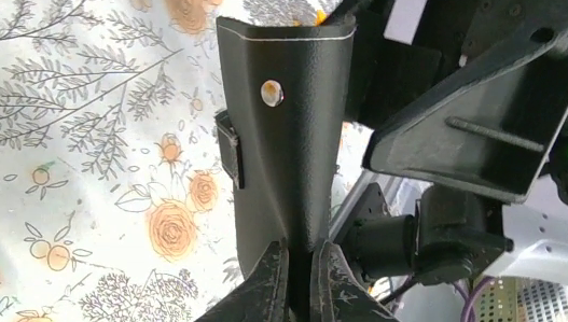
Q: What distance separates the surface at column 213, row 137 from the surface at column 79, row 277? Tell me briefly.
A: They're about 5.8 inches apart.
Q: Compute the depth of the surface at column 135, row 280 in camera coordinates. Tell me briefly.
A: Somewhere near 10.6 inches.
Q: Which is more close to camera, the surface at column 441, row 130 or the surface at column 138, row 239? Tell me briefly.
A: The surface at column 441, row 130, it seems.
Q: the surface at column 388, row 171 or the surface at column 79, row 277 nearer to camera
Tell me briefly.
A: The surface at column 388, row 171.
